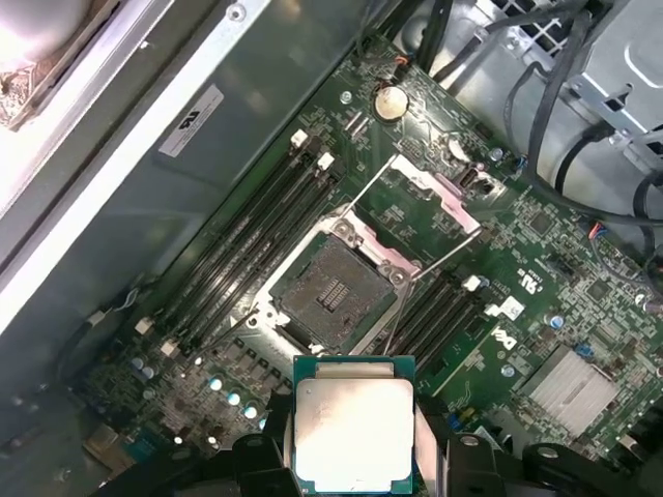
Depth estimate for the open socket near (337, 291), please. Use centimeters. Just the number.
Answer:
26.4
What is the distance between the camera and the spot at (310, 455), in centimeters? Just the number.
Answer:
15.0
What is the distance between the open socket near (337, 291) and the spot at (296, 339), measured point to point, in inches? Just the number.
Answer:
1.6
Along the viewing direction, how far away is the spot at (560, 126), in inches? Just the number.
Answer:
10.7
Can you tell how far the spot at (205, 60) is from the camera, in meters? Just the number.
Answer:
0.109
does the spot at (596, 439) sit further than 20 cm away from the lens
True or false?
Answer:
true
